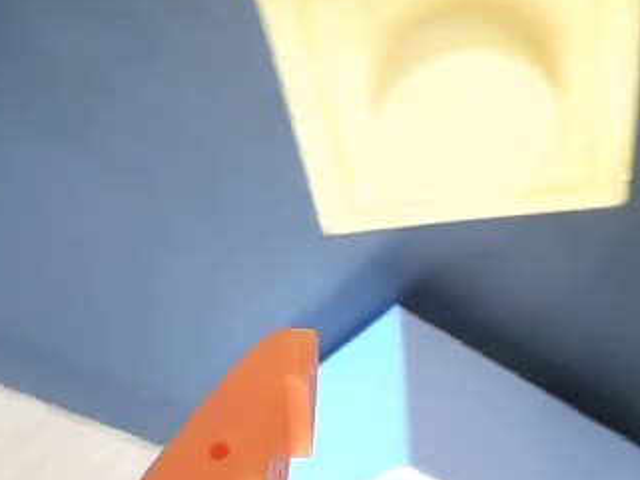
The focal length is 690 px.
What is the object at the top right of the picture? A pale yellow square piece with a round middle
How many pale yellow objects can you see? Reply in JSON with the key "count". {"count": 1}
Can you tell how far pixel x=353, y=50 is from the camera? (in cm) 9.7 centimetres
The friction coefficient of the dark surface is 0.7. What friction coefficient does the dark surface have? 0.7
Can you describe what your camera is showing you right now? I see a dark blue-grey surface with a pale yellow square piece that has a round middle near the top right. Below it is a light blue and grey box-like object, next to an orange gripper finger. A patch of whitish surface shows in the bottom left corner.
